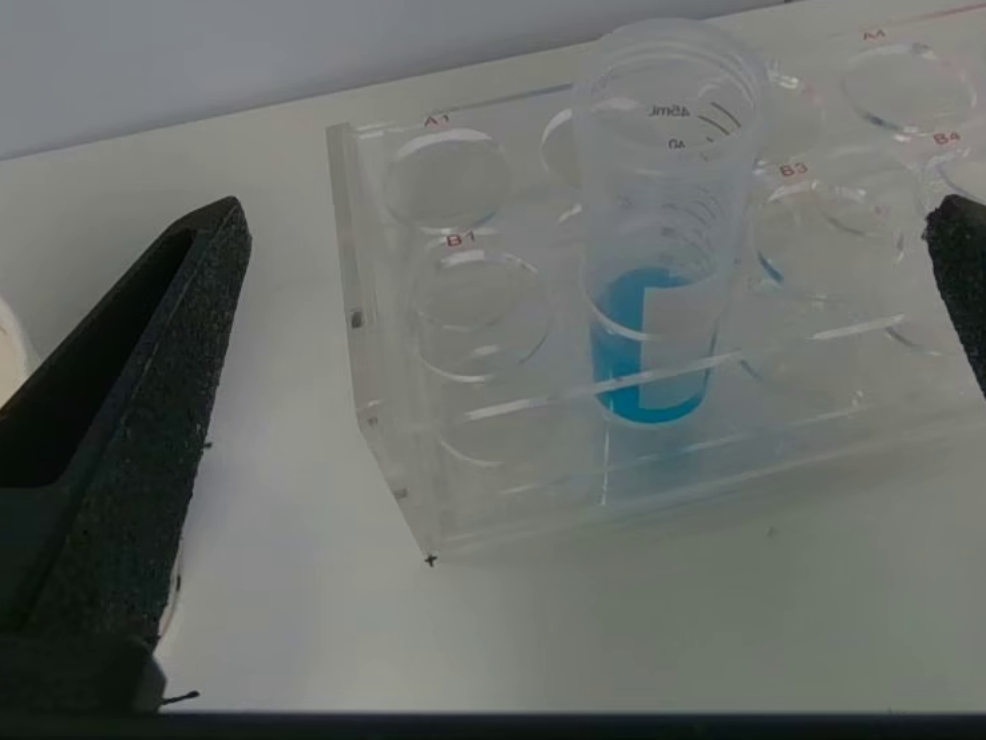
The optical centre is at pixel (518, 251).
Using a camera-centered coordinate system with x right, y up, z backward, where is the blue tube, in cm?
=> (2.7, -1.8, -17.2)
